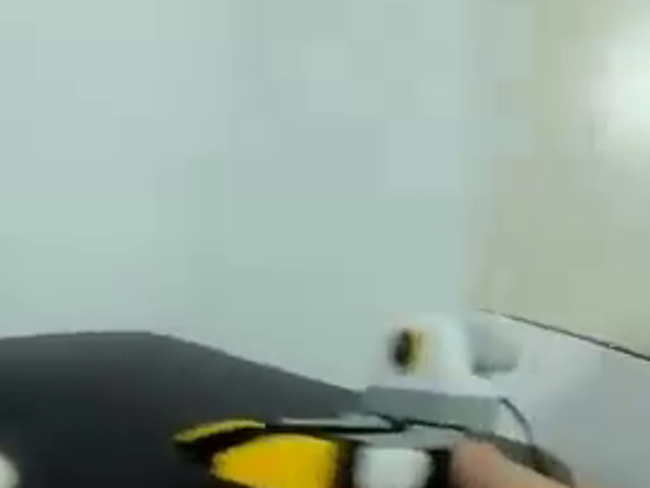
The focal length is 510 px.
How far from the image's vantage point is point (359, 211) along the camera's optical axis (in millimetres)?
720

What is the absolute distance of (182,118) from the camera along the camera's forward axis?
2.713 feet

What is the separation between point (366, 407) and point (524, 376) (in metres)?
0.401

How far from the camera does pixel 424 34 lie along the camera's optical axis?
705 mm

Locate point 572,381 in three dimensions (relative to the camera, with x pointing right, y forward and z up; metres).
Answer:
(0.337, 0.598, -0.152)

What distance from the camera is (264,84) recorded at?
0.787 metres

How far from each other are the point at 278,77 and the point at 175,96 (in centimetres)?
17.7

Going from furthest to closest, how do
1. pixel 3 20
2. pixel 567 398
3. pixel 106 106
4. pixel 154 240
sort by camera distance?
pixel 154 240, pixel 106 106, pixel 567 398, pixel 3 20

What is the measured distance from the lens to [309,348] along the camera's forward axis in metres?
0.726

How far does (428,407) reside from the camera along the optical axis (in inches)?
10.50

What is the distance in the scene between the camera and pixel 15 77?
534mm

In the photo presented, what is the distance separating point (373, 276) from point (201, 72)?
44.8 cm

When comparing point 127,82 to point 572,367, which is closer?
point 572,367

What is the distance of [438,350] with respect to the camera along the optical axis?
0.278 metres

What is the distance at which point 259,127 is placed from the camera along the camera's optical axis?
2.577 ft

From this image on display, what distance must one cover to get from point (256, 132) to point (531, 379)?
53.2cm

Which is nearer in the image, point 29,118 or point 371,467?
point 371,467

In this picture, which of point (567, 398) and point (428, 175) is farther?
point (428, 175)

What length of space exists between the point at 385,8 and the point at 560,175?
1.129 feet

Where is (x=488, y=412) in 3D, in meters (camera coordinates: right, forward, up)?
(0.099, 0.273, -0.089)

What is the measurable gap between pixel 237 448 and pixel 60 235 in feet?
1.853

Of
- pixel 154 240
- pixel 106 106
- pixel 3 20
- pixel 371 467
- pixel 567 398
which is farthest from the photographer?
pixel 154 240

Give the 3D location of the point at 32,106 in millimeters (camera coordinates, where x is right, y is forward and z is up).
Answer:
(-358, 565, 198)
